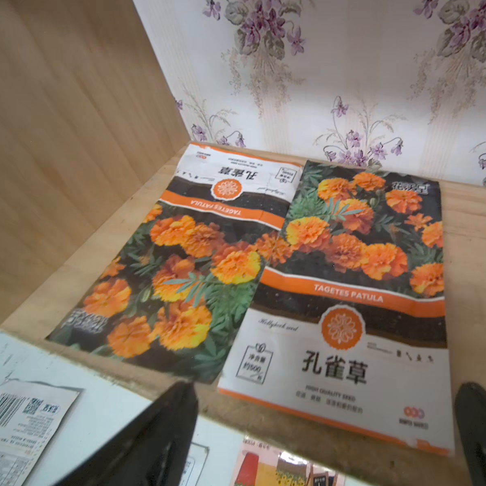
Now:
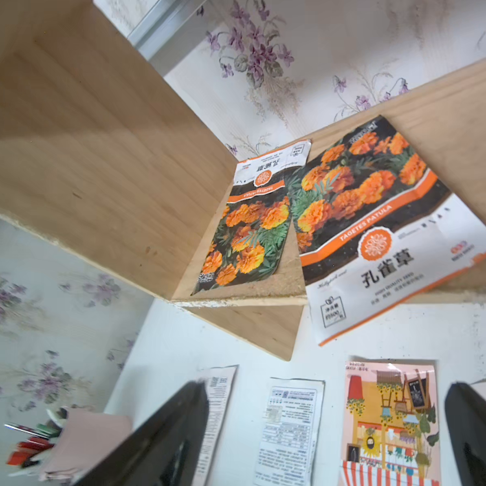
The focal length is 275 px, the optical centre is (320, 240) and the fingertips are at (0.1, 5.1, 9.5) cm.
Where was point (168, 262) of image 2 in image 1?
[15, 261]
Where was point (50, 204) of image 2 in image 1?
out of view
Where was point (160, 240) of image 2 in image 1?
[13, 222]
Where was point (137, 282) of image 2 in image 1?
out of view
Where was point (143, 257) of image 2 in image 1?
out of view
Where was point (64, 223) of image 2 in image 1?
out of view
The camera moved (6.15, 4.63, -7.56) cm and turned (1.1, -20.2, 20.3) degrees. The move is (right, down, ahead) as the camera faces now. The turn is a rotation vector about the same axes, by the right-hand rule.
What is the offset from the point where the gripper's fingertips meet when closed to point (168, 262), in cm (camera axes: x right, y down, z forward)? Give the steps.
Match in image 1: (15, 261)
Lens distortion: small
With the camera's turn undone = (15, 261) rotated by (-1.1, 20.2, -20.3) degrees = (192, 326)
Shift in y = 326 − 262 = 64 px
Pixels from centre = 326 − 240 = 86 px
Depth = (focal length × move down − pixels from centre × move ahead) / shift = (275 × 4.63 − 86 × (-7.56)) / 64 = (1273.25 − (-650.16)) / 64 = 1923.41 / 64 = 30.1 cm
Right of the camera ≈ -16.8 cm
Down from the camera ≈ 2.2 cm
From the fingertips = (right, down, depth) − fingertips = (-16.8, 2.2, 30.1) − (0.1, 5.1, 9.5) = (-16.9, -2.9, 20.6) cm
If I closed now, would that point be between the fingertips? no
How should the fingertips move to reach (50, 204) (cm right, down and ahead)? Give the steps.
Match in image 1: out of view, so can't triangulate
Depth by eye ≈ 22.2 cm
Right of the camera ≈ -21.9 cm
Down from the camera ≈ -2.7 cm
From the fingertips = (right, down, depth) − fingertips = (-21.9, -2.7, 22.2) − (0.1, 5.1, 9.5) = (-22.0, -7.8, 12.7) cm
If I closed now, would that point be between the fingertips? no
